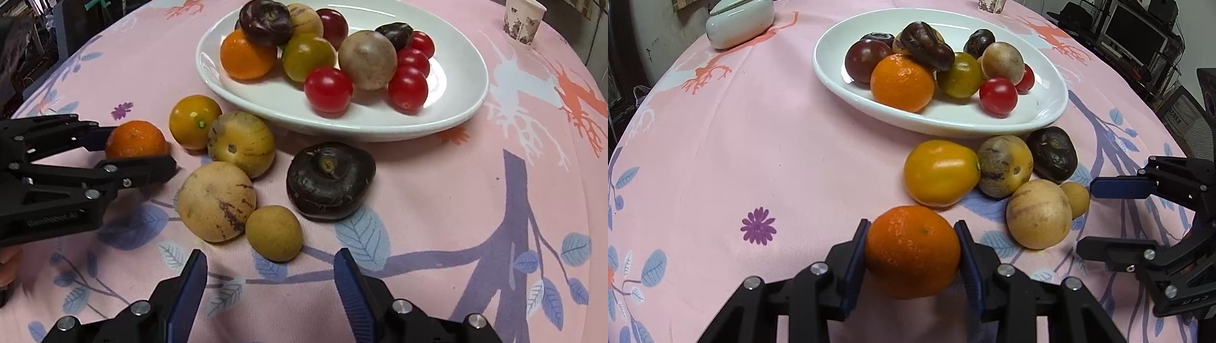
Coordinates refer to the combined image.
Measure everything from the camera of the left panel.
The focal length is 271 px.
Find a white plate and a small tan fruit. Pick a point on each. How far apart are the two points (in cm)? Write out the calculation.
White plate: at (456, 83), depth ≈ 17.7 cm
Small tan fruit: at (273, 234), depth ≈ 12.2 cm
Gap across the image ≈ 18.8 cm
Depth gap = 17.7 − 12.2 = 5.5 cm
Straight-line distance = √(gap across the image² + depth gap²) = √(18.8² + 5.5²) = 19.6 cm
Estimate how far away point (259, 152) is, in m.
0.148
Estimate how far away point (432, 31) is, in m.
0.216
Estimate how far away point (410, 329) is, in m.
0.063
